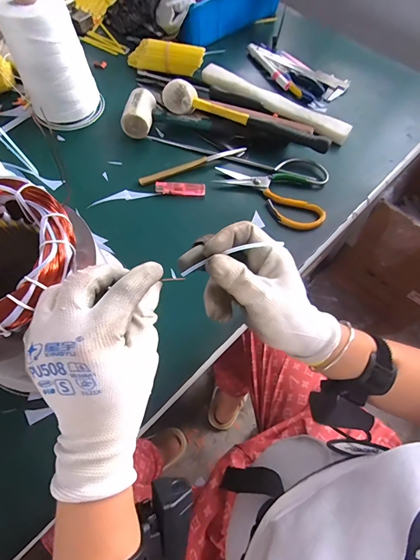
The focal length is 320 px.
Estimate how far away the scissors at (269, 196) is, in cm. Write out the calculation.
Edge pixels: (216, 169), (329, 178)
Real size across the view ≈ 18.2 cm
Size in the image = √((329 − 216)² + (178 − 169)²) = 113 px
Distance from the camera = focal length × real size ÷ size in the image = 320 × 18.2 ÷ 113 = 51.5 cm
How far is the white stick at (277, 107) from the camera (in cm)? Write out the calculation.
Edge pixels: (203, 69), (348, 136)
Real size across the view ≈ 29.1 cm
Size in the image = √((348 − 203)² + (136 − 69)²) = 160 px
Distance from the camera = focal length × real size ÷ size in the image = 320 × 29.1 ÷ 160 = 58.2 cm
